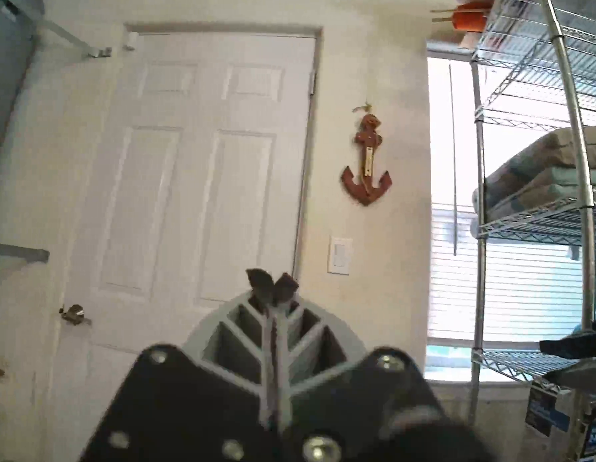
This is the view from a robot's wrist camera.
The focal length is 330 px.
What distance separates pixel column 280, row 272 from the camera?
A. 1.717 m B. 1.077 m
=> B.
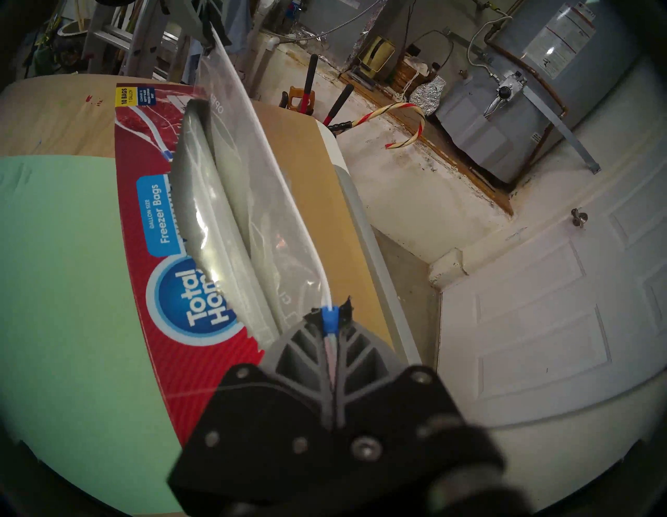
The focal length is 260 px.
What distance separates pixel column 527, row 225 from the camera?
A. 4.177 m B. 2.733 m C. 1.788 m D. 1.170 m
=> D.
